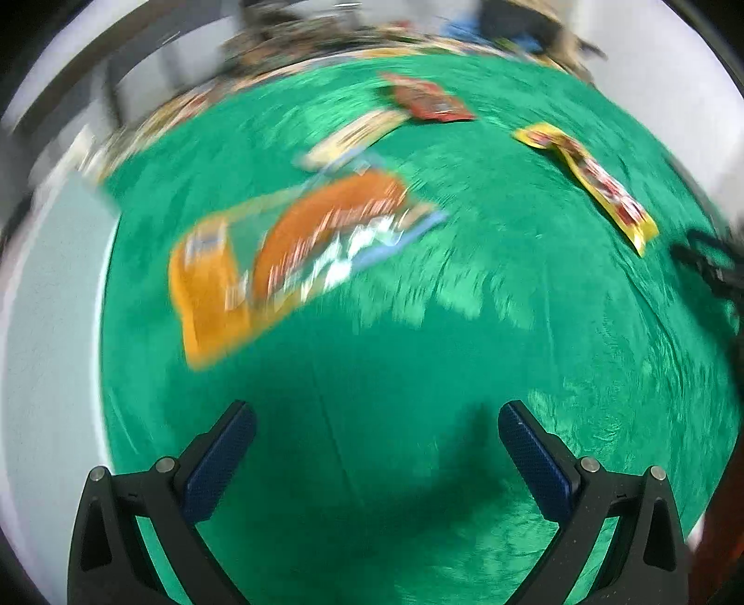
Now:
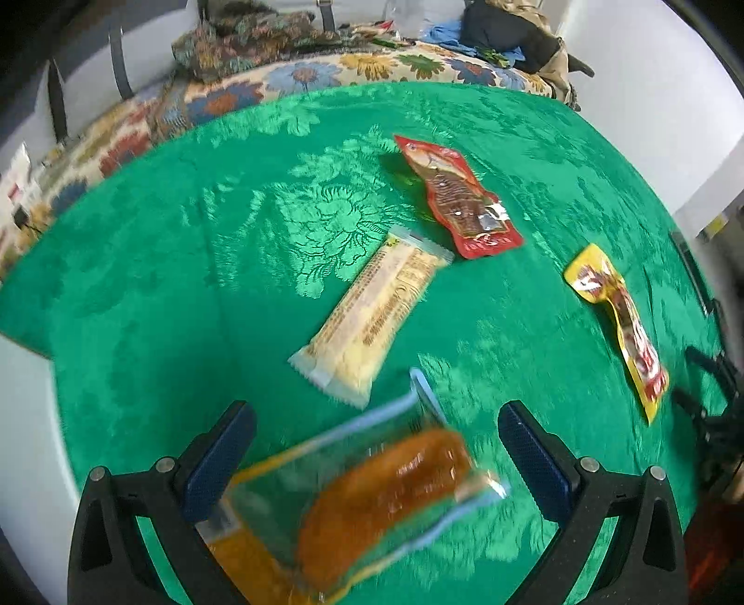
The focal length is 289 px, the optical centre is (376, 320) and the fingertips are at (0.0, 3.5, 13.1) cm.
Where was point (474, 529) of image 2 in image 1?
[421, 265]
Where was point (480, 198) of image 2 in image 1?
[437, 97]
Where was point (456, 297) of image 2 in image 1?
[412, 135]
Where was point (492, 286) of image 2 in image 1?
[444, 133]
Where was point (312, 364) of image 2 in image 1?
[303, 158]
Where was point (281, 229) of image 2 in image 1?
[301, 121]
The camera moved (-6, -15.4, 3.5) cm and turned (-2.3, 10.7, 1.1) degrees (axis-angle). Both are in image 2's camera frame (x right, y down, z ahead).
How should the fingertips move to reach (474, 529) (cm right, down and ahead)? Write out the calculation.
In image 1: (421, 265)
Lens distortion: too large to triangulate
Estimated depth ≈ 12.3 cm
Right of the camera ≈ 5.5 cm
Down from the camera ≈ 11.7 cm
Offset = (right, down, depth) − fingertips = (5.5, 11.7, 12.3) − (0.0, 3.5, 13.1) = (5.5, 8.2, -0.8) cm
Between the fingers? no
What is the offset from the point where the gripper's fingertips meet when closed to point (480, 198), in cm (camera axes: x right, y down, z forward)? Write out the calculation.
In image 1: (437, 97)
Lens distortion: too large to triangulate
Estimated depth ≈ 19.8 cm
Right of the camera ≈ 8.0 cm
Down from the camera ≈ -9.4 cm
Offset = (right, down, depth) − fingertips = (8.0, -9.4, 19.8) − (0.0, 3.5, 13.1) = (8.0, -12.9, 6.7) cm
Between the fingers? no
